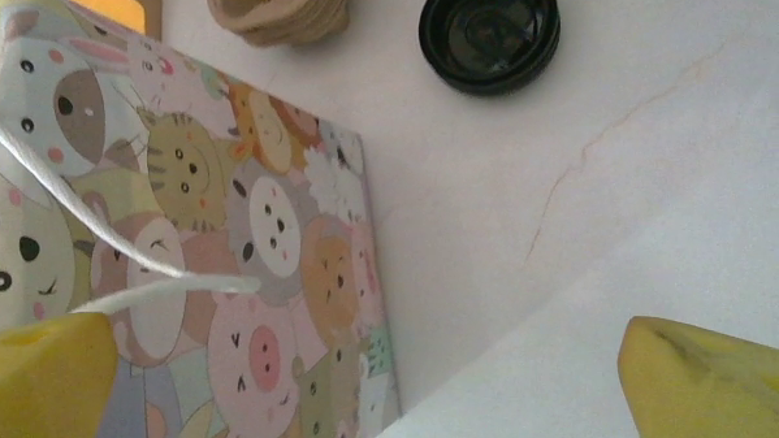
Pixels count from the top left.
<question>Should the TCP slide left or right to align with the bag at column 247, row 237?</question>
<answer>Left.</answer>
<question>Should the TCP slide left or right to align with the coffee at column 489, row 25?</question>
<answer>Right.</answer>
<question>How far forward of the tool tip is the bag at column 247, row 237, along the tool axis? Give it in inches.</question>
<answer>~4.9 in.</answer>
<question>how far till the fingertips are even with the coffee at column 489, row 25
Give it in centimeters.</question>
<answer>~28.2 cm.</answer>
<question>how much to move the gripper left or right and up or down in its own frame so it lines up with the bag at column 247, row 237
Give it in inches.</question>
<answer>Left by 2.1 in; down by 2.6 in.</answer>
